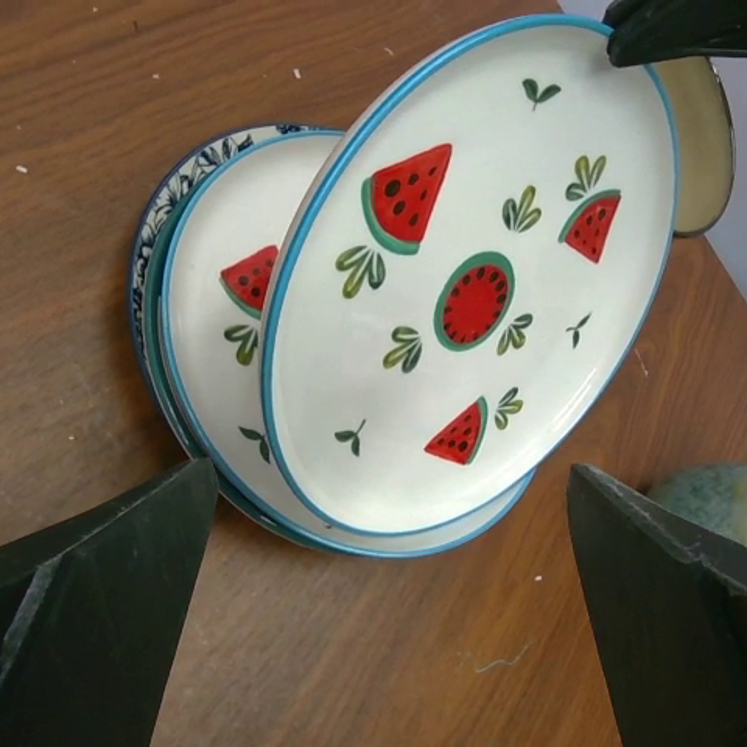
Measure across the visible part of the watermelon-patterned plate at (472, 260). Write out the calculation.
Real size ≈ 18.8 cm
Opposite edges: (317, 512), (605, 51)
Size in pixels = √((605 - 317)² + (512 - 51)²) = 544 px
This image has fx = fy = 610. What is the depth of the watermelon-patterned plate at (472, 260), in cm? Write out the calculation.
Depth = focal length · real size / size in pixels = 610 · 18.8 / 544 = 21.1 cm
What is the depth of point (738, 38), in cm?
19.6
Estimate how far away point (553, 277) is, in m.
0.26
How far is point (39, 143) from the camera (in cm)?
25.6
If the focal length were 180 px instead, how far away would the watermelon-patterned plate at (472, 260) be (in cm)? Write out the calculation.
Depth = focal length · real size / size in pixels = 180 · 18.8 / 544 = 6.2 cm
